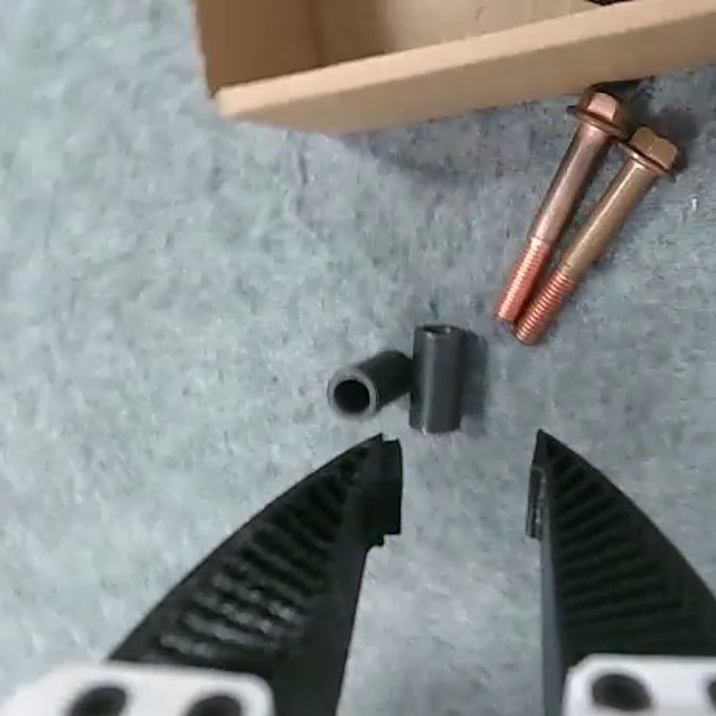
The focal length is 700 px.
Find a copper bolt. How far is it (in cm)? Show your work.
Location: (651, 156)
Edge pixels: (516, 326), (660, 139)
Span in pixels = √((660 - 516)² + (326 - 139)²) = 236 px
Real span ≈ 6.8 cm
Depth = focal length · real span / span in pixels = 700 · 6.8 / 236 = 20.2 cm
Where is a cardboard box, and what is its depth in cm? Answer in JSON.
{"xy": [326, 39], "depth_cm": 22.4}
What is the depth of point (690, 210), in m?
0.204
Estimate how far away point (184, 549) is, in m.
0.277
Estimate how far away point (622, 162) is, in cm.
20.3
